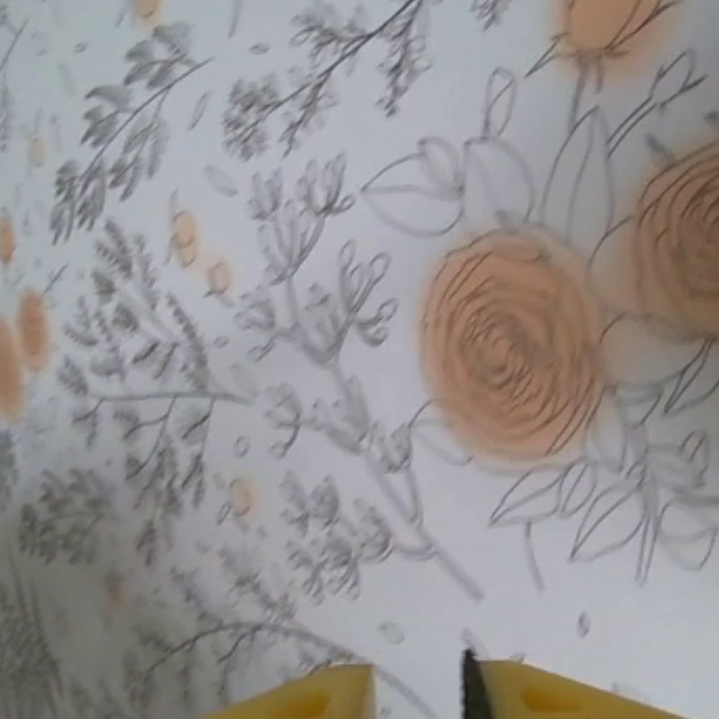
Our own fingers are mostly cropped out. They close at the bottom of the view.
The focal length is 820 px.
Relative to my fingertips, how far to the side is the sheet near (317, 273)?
left 2.1 centimeters
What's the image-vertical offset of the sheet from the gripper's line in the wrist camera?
up 2.1 centimeters
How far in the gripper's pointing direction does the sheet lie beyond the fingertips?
about 9.7 centimeters
